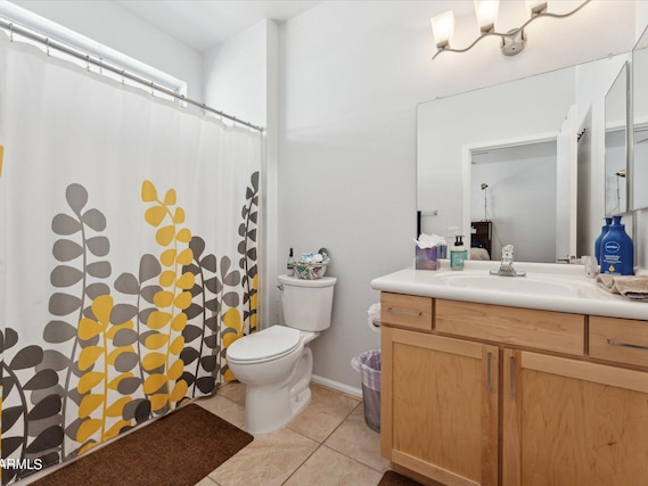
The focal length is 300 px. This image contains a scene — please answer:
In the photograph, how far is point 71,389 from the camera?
4.46 feet

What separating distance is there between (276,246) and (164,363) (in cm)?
105

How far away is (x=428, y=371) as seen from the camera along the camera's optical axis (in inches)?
45.0

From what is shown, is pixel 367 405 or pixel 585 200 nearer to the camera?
pixel 585 200

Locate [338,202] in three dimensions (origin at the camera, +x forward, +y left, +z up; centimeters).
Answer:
(200, -10, 28)

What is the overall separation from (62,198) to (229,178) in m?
0.89

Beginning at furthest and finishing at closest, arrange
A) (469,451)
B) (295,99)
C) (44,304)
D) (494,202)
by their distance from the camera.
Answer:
(295,99), (494,202), (44,304), (469,451)

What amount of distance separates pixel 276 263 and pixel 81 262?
120 centimetres

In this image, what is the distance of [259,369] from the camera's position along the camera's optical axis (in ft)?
4.93

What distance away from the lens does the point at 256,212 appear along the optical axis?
2.20 meters

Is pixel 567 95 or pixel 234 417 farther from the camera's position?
pixel 234 417

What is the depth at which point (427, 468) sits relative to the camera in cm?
115

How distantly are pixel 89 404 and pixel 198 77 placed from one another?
2542mm

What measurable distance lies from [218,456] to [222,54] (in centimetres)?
284

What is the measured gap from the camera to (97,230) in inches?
56.5

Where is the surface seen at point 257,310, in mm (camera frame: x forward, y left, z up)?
(2277, 505, -515)

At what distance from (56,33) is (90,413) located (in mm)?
2253

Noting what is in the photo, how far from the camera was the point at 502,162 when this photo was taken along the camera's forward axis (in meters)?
1.51

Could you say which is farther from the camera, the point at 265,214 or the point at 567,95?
the point at 265,214

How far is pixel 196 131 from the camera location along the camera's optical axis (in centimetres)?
183

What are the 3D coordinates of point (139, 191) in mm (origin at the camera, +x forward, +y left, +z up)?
(1587, 982, 274)

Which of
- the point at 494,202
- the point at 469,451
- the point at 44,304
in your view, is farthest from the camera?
the point at 494,202

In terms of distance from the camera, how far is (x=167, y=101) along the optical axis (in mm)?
1682
